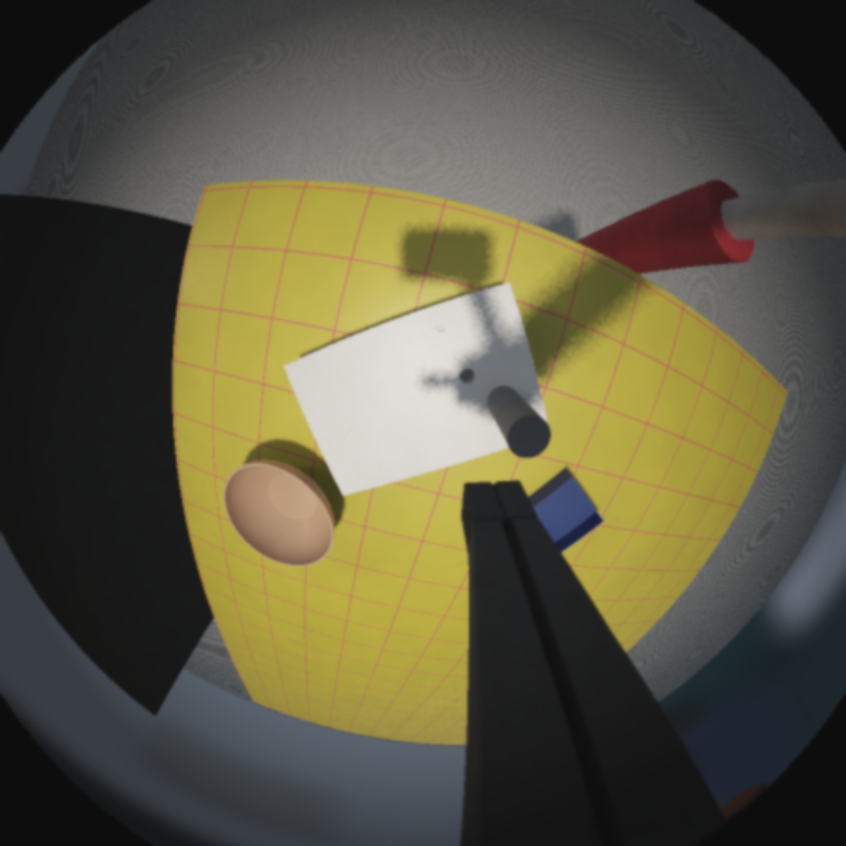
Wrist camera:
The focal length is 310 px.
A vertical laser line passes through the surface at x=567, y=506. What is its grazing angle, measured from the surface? Around 90°
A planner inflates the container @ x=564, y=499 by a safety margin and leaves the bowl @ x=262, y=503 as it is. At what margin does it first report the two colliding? Around 16.1 cm
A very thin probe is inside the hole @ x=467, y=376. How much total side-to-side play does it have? Around 1.1 cm
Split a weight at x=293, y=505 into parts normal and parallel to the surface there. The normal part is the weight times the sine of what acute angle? Around 90°
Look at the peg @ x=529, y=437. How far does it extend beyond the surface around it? Around 6.8 cm
